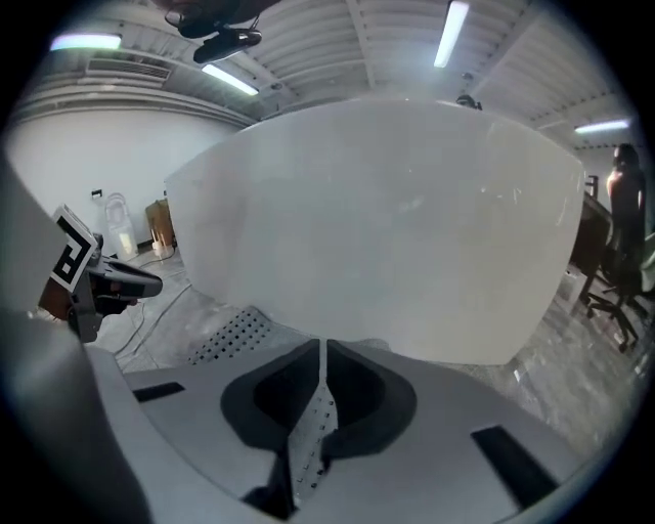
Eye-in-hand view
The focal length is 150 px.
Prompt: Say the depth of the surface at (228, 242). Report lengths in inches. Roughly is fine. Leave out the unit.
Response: 18

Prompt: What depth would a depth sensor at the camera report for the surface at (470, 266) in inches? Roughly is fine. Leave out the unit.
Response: 10

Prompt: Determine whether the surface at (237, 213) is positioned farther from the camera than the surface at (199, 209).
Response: No.

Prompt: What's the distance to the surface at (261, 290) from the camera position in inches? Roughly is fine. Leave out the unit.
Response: 18

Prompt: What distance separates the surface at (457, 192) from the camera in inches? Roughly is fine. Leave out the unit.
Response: 9

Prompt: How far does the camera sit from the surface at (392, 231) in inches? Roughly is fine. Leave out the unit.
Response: 12

